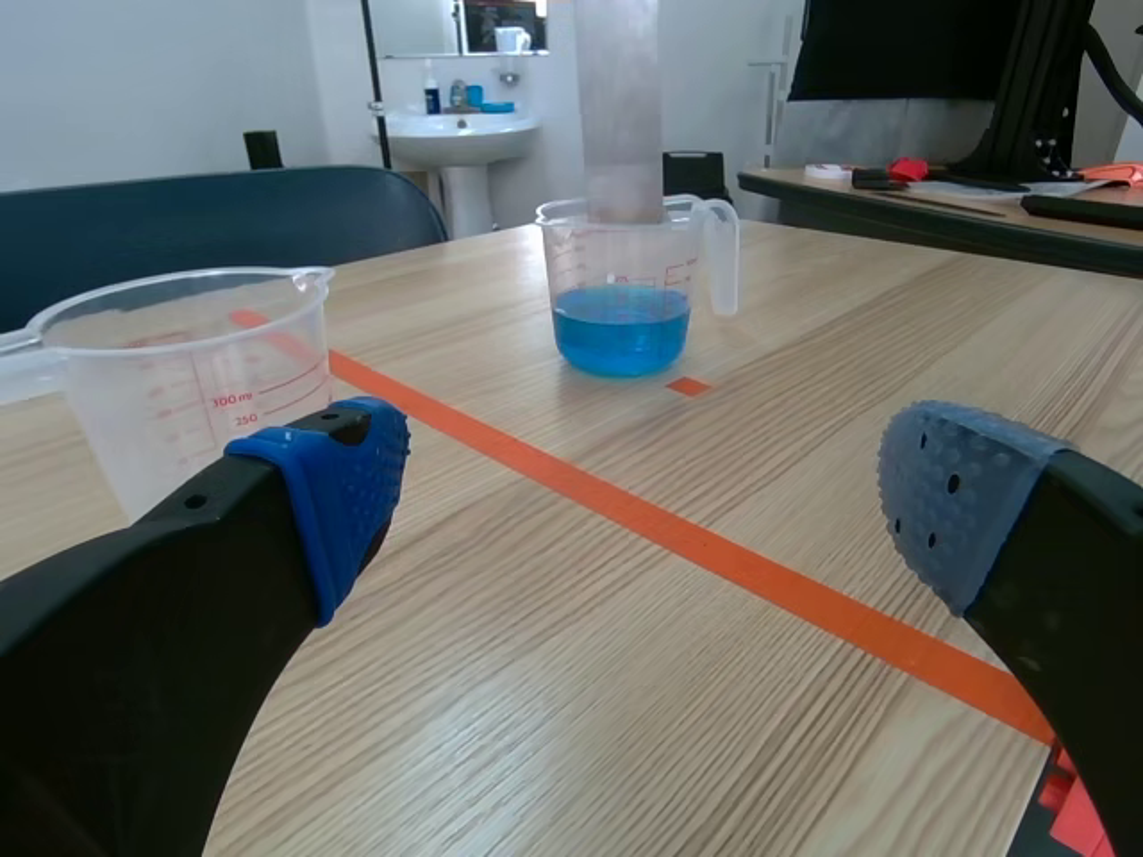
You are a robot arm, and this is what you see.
Question: For a two-finger grasp, how wide is the blue solution?
Answer: 4.9 cm.

Question: Can you estimate how long the blue solution is?
Answer: 7.3 cm.

